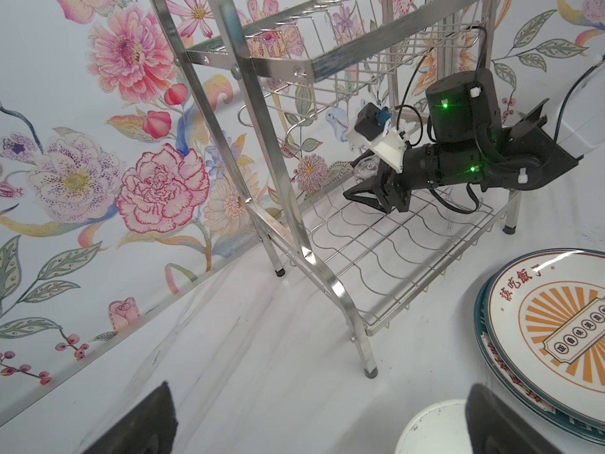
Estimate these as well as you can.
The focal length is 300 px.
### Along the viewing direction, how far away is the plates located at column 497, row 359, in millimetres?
305 mm

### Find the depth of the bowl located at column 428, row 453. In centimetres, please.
23.3 cm

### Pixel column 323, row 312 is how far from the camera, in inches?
17.5 in

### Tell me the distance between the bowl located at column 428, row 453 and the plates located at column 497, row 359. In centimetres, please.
13.5 cm

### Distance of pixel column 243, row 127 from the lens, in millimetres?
577 mm

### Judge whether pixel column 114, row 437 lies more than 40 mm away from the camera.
Yes

